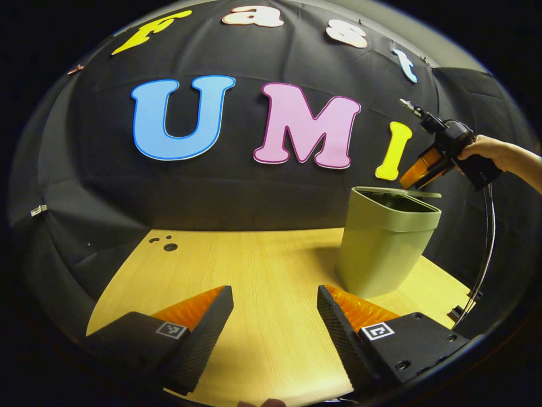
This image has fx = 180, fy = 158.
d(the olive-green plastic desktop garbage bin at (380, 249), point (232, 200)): 46.5 cm
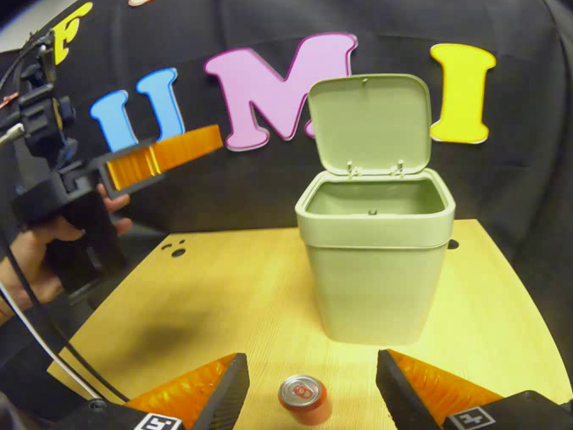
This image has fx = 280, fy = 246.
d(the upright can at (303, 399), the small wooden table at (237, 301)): 36.4 cm
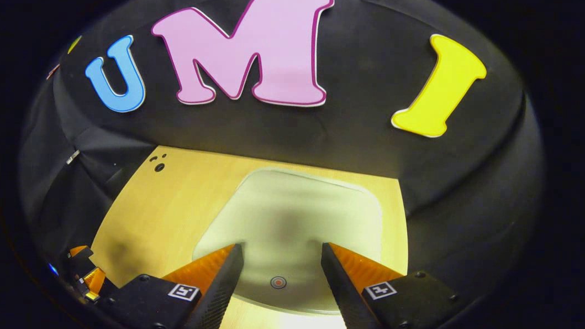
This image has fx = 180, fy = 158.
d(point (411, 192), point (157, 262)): 90.1 cm
